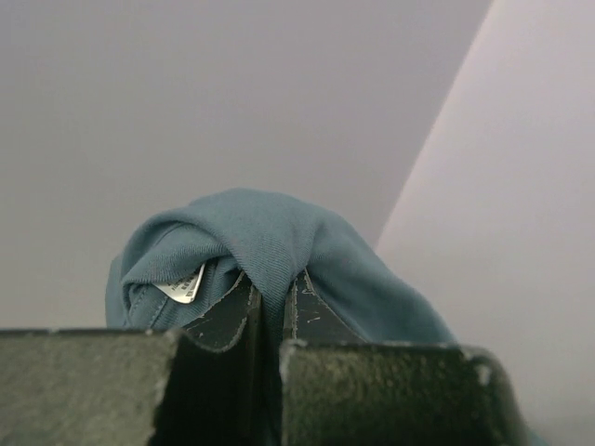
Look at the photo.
How far is pixel 424,84 from where the picture was taken?
(1) 250 mm
(2) 702 mm
(3) 353 mm
(4) 498 mm
-> 2
How far is pixel 281,302 from where the picture was taken?
(1) 102 mm
(2) 28 mm
(3) 15 mm
(4) 54 mm
-> 1
How far is pixel 161,91 from where the picture was taken?
(1) 446 mm
(2) 706 mm
-> 1
How far is pixel 297,148 from where the picture was taken?
(1) 626 mm
(2) 1177 mm
-> 1
How far is pixel 371,281 from where the picture was taken?
(1) 154 mm
(2) 325 mm
(3) 106 mm
(4) 224 mm
-> 1
How far is pixel 550,149 from where the picture was taken?
(1) 627 mm
(2) 284 mm
(3) 191 mm
(4) 422 mm
-> 1
please estimate depth for pixel 386,66
(1) 622 mm
(2) 1193 mm
-> 1
